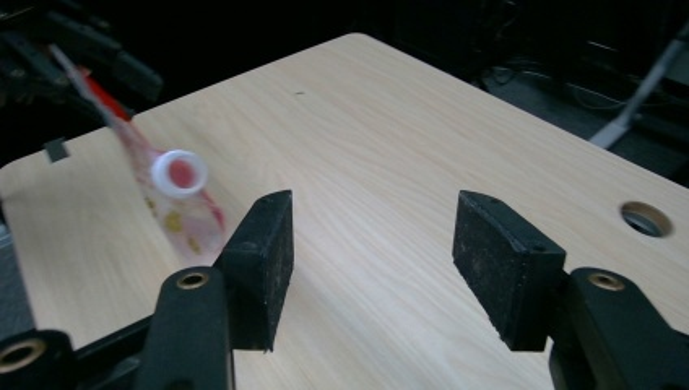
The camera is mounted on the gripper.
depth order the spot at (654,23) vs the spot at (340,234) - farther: The spot at (654,23)
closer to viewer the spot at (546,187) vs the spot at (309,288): The spot at (309,288)
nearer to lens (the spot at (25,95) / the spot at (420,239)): The spot at (25,95)
